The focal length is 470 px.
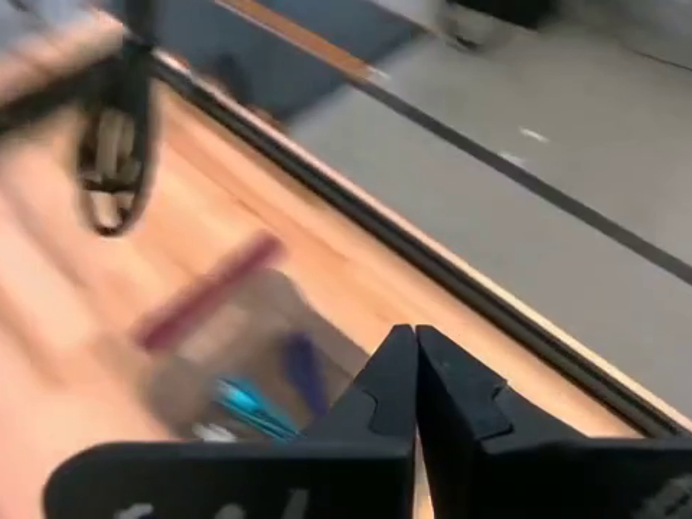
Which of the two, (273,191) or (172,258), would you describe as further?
(273,191)

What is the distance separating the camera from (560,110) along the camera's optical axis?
6.376 feet

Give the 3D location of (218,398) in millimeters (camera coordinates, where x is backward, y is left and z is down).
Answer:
(-416, 111, 122)

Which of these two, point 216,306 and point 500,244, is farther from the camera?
point 500,244

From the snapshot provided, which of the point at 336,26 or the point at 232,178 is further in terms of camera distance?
the point at 336,26

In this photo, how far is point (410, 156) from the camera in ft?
5.91

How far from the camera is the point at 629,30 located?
226.4 centimetres

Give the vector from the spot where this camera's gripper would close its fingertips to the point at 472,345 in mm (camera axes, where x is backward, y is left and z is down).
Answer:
(-327, -103, 62)

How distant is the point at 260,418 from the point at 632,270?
1492 mm

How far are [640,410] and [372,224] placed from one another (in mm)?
306

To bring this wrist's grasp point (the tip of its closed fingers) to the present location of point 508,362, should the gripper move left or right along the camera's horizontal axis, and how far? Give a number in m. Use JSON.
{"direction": "right", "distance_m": 0.133}

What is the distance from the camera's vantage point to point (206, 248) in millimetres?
509

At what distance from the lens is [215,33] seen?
2301 mm

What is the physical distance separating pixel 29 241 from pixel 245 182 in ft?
0.78

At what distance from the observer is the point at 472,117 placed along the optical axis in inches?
75.93

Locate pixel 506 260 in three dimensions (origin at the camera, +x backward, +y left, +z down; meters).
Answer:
(-1.520, -0.532, 0.002)

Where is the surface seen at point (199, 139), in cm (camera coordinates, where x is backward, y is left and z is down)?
(-60.7, 18.5, -15.3)

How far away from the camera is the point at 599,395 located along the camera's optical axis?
1.307 ft

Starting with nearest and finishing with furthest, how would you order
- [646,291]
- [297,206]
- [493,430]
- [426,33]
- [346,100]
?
[493,430] → [297,206] → [646,291] → [346,100] → [426,33]

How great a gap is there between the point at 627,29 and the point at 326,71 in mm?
1541

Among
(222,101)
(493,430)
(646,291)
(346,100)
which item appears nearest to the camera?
(493,430)

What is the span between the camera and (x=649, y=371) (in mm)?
1294

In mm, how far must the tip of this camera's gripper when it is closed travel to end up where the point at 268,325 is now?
361

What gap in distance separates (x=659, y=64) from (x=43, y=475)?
105.72 inches

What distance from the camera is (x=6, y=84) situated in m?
0.66

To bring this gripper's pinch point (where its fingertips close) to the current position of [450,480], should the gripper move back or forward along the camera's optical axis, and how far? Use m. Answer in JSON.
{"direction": "back", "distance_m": 0.035}

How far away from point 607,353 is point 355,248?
1.15 meters
